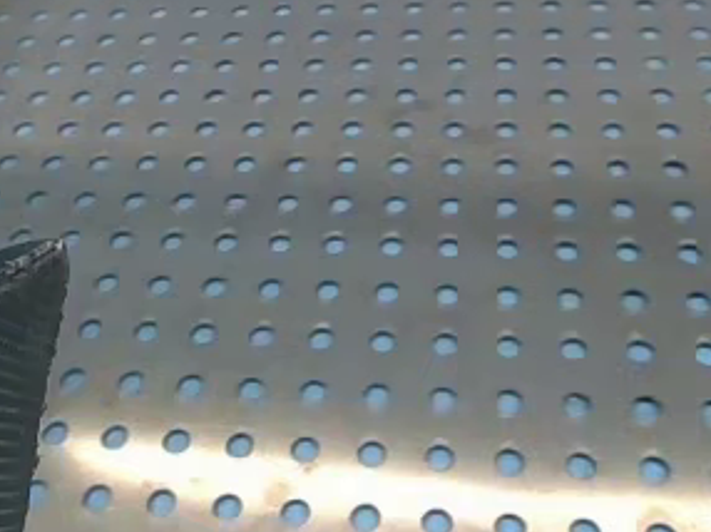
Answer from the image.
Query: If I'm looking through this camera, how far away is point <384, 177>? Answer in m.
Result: 0.30m.
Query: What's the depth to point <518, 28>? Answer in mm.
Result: Point <518, 28> sits about 344mm away.
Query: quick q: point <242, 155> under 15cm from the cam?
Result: No
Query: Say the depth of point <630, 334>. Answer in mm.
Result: It's 261mm away.
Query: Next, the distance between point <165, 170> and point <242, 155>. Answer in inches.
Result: Around 1in, point to point.
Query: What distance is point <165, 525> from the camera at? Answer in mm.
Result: I'd estimate 237mm.
